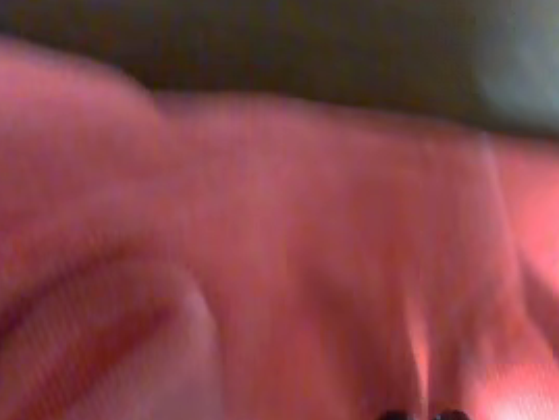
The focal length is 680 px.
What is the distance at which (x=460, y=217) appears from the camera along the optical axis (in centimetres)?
9.4

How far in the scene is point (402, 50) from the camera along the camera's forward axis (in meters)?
0.090

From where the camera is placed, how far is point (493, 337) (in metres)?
0.095

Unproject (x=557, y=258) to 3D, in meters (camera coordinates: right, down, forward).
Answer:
(0.041, 0.007, 0.094)

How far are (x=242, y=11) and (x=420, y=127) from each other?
0.028 meters

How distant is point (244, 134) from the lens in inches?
3.67

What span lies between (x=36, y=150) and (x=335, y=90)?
0.039 metres

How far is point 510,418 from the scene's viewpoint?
0.094 metres

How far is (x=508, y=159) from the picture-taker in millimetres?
93

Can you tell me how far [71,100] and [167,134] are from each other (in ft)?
0.039

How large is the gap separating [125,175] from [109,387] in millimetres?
28

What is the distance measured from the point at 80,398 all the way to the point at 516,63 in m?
0.074

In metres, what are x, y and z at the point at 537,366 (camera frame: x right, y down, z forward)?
(0.038, 0.023, 0.094)

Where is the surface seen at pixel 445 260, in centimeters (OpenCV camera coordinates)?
(2.4, 0.7, 9.4)

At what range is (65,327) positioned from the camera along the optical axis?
0.318 feet

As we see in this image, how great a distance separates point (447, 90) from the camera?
0.300ft

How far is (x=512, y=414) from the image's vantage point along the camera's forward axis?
0.094 m
